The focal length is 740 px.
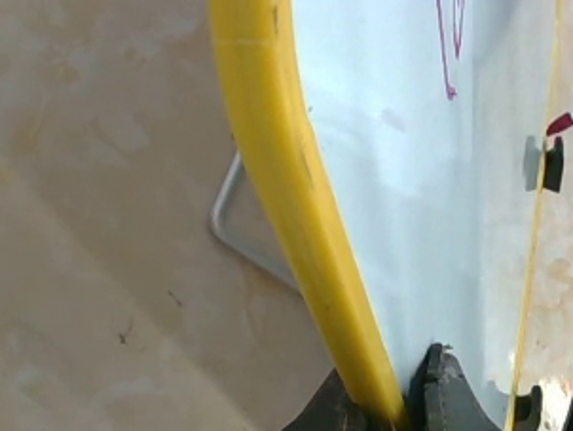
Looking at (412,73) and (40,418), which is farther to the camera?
(40,418)

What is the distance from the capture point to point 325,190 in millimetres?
79

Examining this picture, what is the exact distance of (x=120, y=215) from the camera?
0.248m

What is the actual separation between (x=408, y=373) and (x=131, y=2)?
20.3cm

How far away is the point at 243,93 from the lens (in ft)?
0.231

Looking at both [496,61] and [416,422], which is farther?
[496,61]

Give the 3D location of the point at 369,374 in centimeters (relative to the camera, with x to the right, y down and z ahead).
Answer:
(1.2, 2.3, 10.5)

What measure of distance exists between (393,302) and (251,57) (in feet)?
0.193

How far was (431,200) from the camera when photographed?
0.445 feet

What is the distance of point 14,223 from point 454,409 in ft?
0.519

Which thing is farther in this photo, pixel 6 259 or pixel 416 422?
pixel 6 259

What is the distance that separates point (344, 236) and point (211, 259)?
0.597 feet

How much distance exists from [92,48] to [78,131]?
0.107ft

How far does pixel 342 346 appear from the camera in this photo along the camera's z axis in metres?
0.097

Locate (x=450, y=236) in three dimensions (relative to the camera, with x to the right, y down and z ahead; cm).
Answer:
(3.5, 0.4, 15.3)

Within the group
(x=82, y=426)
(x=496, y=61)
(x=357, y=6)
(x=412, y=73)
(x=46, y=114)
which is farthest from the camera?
(x=46, y=114)

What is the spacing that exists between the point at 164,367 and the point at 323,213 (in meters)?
0.171

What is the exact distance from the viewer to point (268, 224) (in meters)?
0.283

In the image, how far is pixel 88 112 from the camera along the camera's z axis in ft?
0.833

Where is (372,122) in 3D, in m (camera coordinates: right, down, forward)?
(0.012, -0.012, 0.100)

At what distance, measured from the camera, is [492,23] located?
18.3 cm

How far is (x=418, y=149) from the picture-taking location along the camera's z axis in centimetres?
12.4

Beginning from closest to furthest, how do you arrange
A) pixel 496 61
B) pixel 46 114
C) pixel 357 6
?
pixel 357 6 → pixel 496 61 → pixel 46 114
